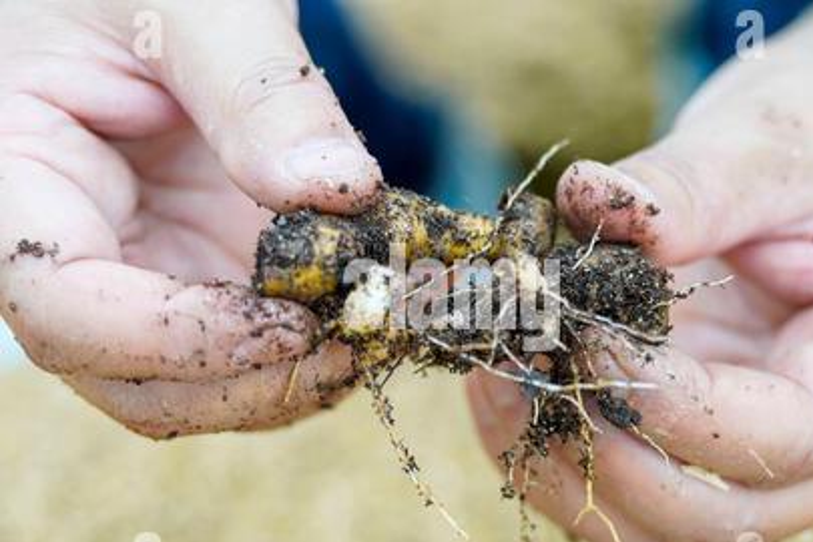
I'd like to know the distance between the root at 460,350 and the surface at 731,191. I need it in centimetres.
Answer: 6.9 cm.
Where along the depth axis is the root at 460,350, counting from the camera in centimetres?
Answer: 27.1 cm.
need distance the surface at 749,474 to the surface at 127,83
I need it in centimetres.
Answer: 13.5 cm.
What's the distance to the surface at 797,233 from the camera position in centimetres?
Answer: 32.9 cm.
